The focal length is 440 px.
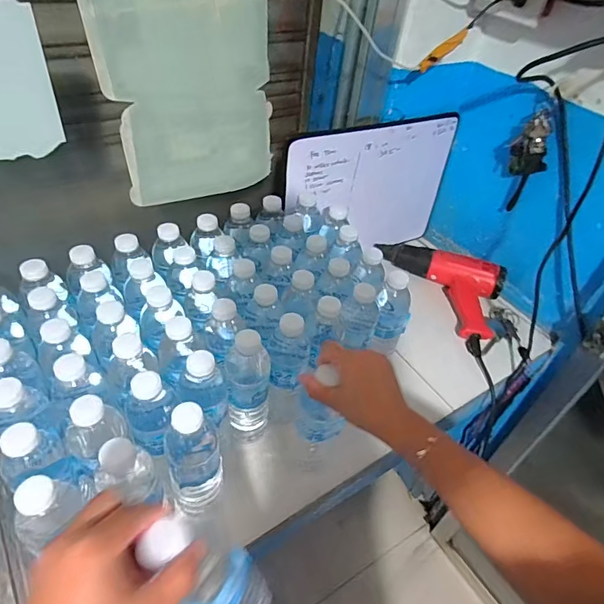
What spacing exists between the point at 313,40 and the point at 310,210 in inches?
15.13

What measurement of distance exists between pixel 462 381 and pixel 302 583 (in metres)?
0.812

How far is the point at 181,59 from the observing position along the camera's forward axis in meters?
0.573

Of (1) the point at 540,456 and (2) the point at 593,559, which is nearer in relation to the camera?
(2) the point at 593,559

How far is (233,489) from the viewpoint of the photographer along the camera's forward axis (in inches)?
23.24

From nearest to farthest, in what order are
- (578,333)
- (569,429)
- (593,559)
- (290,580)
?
(593,559)
(578,333)
(290,580)
(569,429)

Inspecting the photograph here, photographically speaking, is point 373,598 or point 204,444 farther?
point 373,598

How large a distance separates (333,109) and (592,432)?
5.297 feet

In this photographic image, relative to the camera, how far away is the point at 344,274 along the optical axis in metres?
0.648

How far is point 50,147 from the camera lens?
1.801 ft

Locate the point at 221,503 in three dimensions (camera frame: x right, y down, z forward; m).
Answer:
(-0.105, 0.264, 0.581)

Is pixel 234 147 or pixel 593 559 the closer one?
pixel 593 559

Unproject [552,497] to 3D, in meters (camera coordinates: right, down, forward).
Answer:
(0.863, 0.674, 1.525)

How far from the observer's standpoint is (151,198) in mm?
666

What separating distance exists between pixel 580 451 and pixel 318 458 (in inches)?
62.83

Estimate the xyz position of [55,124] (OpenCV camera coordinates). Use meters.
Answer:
(-0.299, -0.215, 0.536)

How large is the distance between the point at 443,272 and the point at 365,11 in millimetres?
488

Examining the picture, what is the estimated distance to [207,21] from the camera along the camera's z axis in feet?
1.836

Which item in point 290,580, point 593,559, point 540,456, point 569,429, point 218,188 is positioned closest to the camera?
point 593,559

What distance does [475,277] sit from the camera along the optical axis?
87.9cm

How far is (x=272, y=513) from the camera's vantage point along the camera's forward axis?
0.587 meters

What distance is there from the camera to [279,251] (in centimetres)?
66.0

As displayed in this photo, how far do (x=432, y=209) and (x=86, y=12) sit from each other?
762mm
